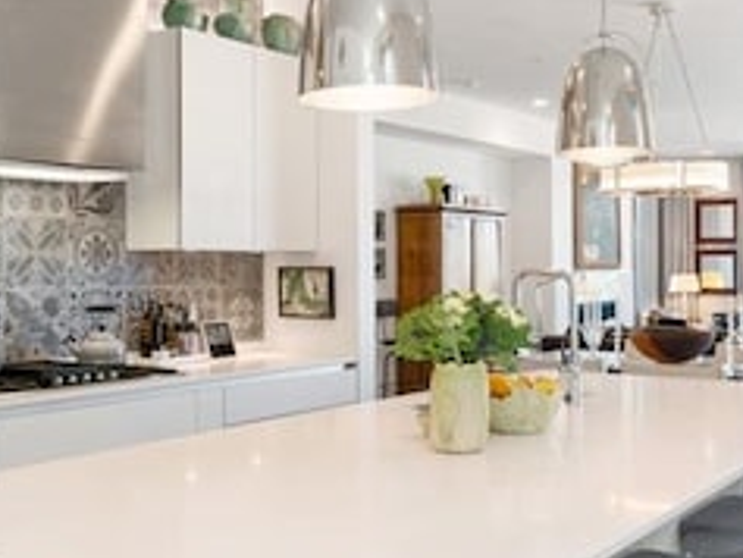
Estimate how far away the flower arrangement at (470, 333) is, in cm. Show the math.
Edge pixels: (396, 328), (530, 328)
True span ≈ 30.1 cm
Span in pixels = 530 − 396 = 134 px
Focal length ≈ 1030 px
Depth = focal length × true span / span in pixels = 1030 × 30.1 / 134 = 231.4 cm
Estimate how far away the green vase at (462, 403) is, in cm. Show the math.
Edge pixels: (458, 363), (458, 454)
True span ≈ 20.2 cm
Span in pixels = 454 − 363 = 91 px
Depth = focal length × true span / span in pixels = 1030 × 20.2 / 91 = 228.6 cm
